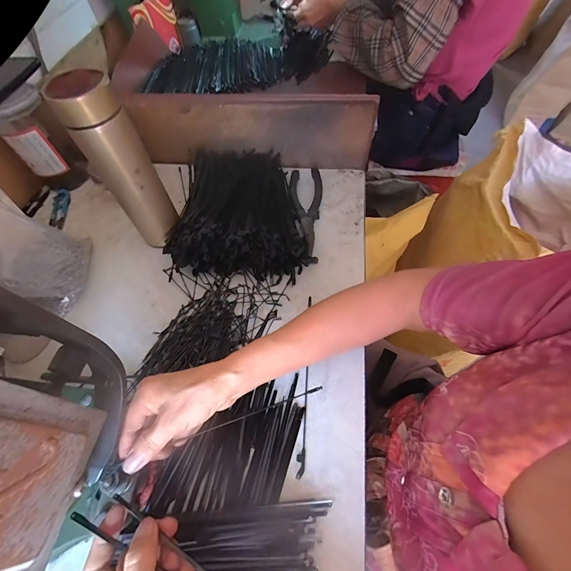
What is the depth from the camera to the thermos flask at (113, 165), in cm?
39.3
